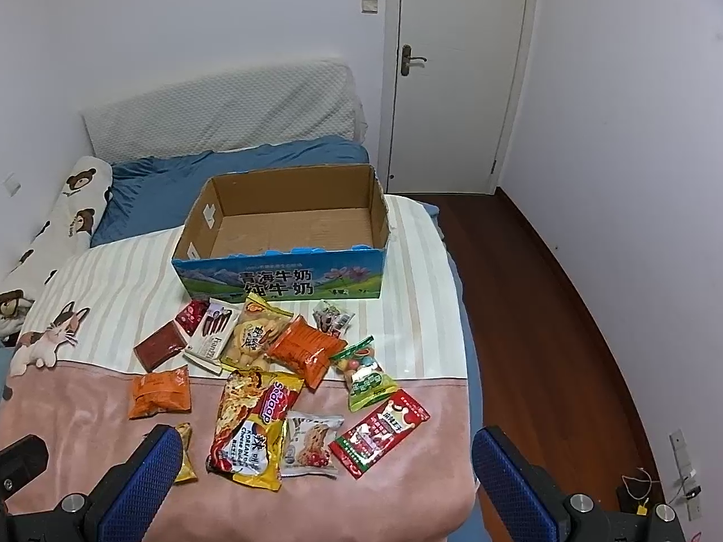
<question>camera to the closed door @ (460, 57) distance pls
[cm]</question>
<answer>About 131.8 centimetres.</answer>
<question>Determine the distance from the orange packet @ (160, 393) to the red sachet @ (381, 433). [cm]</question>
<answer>That's roughly 31.6 centimetres.</answer>
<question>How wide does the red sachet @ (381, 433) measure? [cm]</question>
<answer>I'd put it at 5.5 centimetres.</answer>
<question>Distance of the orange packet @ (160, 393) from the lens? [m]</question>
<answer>The orange packet @ (160, 393) sits about 0.460 metres away.</answer>
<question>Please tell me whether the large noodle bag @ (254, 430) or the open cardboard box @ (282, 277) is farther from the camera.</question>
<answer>The open cardboard box is farther.</answer>
